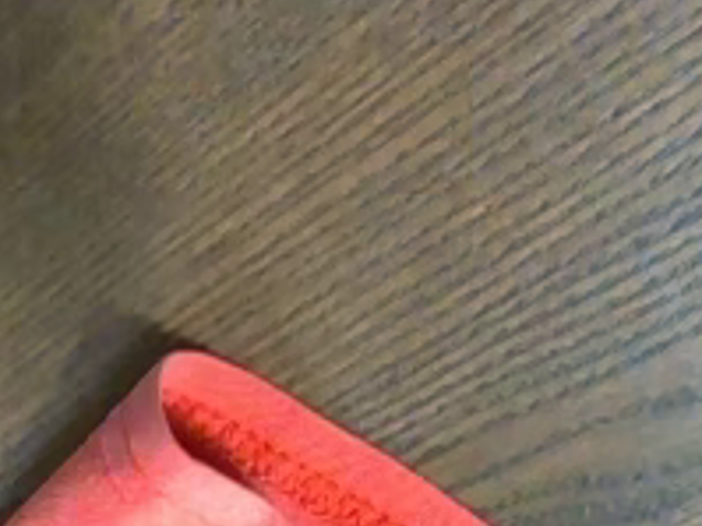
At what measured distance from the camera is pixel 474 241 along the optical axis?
0.170 meters

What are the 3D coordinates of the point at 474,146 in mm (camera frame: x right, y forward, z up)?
(16, 167, 16)

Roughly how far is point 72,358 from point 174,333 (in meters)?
0.018

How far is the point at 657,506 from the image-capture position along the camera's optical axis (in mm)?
179

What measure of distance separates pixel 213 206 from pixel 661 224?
62 mm

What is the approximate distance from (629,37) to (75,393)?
96 millimetres

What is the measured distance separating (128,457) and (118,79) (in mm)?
57

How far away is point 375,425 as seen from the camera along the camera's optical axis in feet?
0.586

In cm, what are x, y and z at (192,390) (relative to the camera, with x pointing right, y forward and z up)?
(-2.4, 17.3, -1.9)

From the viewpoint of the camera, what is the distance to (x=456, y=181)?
0.553 ft

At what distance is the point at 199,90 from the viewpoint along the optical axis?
167mm

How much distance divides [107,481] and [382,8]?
8.1 cm

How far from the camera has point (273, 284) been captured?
0.174 m

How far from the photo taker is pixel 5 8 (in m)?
0.166

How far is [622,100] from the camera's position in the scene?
0.540 feet

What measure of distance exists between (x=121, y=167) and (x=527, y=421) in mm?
71

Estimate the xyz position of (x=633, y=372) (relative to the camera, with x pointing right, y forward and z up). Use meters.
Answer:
(0.039, 0.174, -0.016)

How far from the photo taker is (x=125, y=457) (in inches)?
6.79
